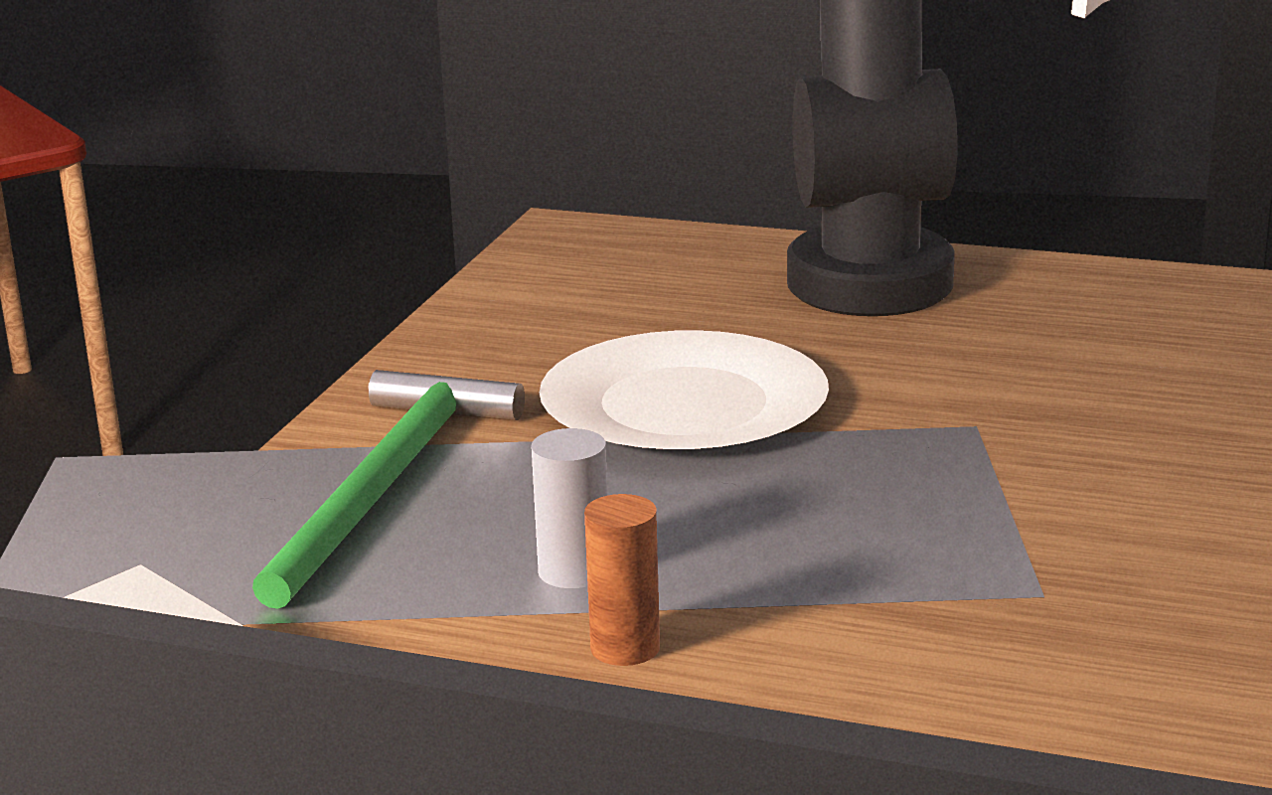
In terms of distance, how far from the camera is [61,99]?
4080mm

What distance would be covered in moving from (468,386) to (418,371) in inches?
3.98

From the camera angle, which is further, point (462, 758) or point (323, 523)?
point (323, 523)

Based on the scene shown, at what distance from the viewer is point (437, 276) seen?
3.490 meters

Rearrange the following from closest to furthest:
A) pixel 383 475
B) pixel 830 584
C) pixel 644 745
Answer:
pixel 644 745 → pixel 830 584 → pixel 383 475

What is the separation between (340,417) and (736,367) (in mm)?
294

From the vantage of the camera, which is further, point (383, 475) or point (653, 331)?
point (653, 331)

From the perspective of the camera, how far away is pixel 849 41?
1570mm

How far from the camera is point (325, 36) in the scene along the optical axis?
3921mm

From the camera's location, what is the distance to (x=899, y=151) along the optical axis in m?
1.574

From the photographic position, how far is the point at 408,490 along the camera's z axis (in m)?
1.362

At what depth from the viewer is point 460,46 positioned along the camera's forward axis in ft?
9.701

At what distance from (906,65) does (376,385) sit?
480 millimetres

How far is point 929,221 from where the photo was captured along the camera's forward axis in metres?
3.673

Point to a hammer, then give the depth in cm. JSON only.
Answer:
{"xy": [383, 466], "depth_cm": 134.5}

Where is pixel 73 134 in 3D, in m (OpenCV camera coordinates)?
(-0.752, -0.351, 2.726)

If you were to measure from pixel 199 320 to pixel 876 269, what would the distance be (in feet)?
6.400

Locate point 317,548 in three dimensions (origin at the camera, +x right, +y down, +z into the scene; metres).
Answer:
(-0.195, 0.092, 1.251)
